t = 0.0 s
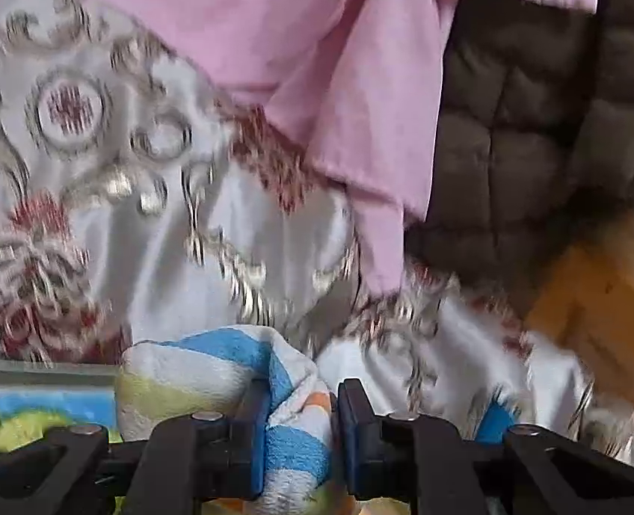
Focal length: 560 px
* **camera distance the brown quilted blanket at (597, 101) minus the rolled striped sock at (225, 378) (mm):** 380
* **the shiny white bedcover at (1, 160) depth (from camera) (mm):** 322
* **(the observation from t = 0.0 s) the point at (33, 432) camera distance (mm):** 287
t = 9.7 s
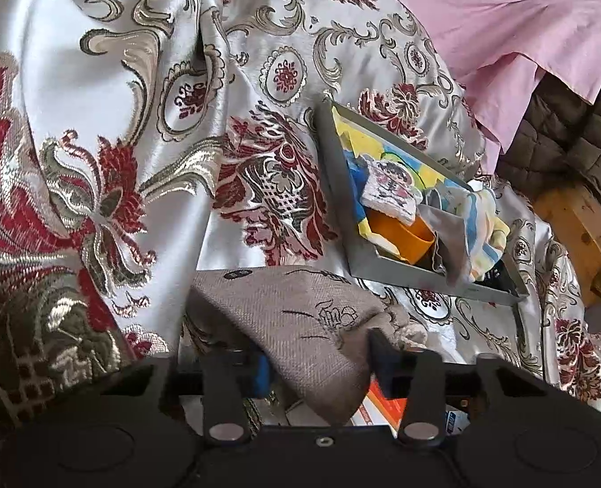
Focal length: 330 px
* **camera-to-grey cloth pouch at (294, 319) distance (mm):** 131
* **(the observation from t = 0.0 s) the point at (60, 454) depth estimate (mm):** 85
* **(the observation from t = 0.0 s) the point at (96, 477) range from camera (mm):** 83
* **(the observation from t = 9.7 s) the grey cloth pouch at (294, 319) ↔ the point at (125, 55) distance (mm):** 148
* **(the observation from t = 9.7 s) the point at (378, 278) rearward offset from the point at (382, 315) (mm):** 154
